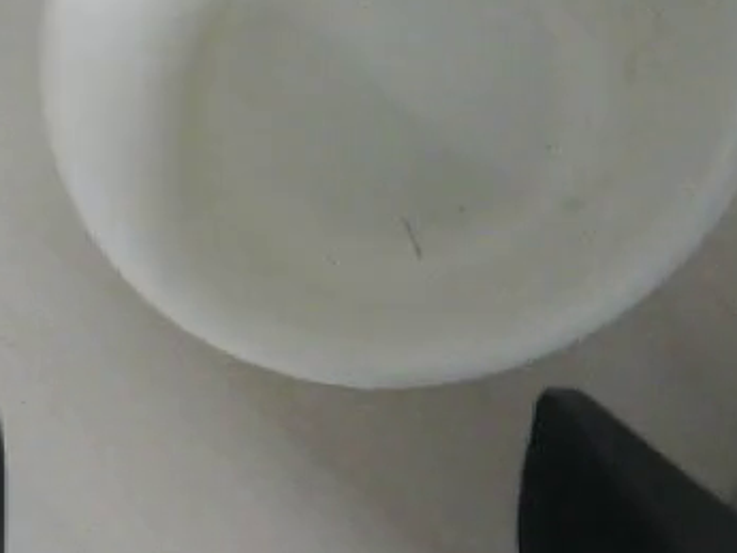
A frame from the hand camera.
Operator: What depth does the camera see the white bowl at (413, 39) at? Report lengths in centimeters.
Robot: The white bowl at (413, 39) sits about 23.5 cm away.
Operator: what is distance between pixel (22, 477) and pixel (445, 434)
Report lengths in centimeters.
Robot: 12.5 cm or so.
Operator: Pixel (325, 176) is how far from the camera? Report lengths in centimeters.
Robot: The depth is 23.3 cm.
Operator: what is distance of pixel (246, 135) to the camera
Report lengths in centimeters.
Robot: Estimated at 23.6 cm.
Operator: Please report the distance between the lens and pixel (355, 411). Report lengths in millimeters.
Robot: Roughly 224 mm.
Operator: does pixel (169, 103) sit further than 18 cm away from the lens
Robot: yes
